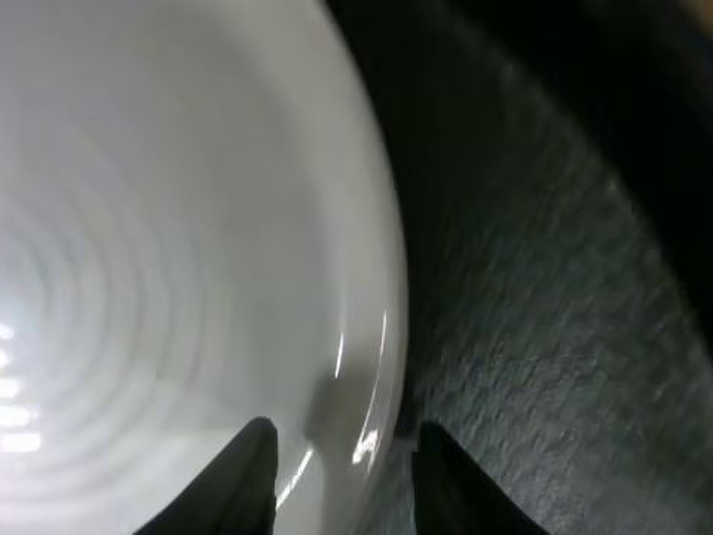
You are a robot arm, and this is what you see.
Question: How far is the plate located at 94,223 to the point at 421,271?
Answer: approx. 7.7 cm

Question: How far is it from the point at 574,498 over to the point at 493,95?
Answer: approx. 8.7 cm

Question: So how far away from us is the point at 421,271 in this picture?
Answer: approx. 10.3 cm

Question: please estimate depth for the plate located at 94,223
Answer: approx. 11.1 cm

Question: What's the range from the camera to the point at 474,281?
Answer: approx. 10.1 cm

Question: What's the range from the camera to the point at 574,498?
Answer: approx. 10.6 cm

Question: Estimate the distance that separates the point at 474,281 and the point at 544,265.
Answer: approx. 1.4 cm

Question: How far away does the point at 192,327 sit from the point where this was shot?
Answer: approx. 11.2 cm

